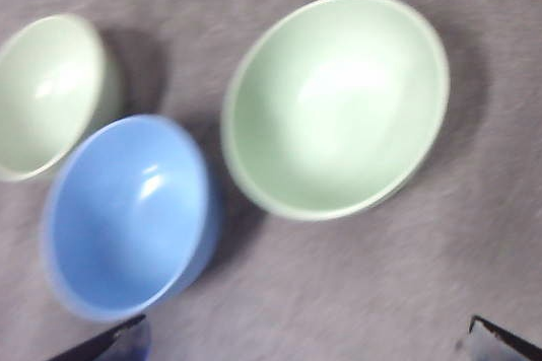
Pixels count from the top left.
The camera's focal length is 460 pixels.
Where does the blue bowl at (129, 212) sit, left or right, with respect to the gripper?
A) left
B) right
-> A) left
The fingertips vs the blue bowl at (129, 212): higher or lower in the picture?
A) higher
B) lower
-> B) lower
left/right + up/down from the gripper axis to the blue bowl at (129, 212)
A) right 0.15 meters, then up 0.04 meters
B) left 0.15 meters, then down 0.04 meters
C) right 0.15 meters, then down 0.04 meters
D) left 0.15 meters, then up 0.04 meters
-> B) left 0.15 meters, then down 0.04 meters
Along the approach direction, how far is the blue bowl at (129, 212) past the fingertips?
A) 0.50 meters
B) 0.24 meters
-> B) 0.24 meters
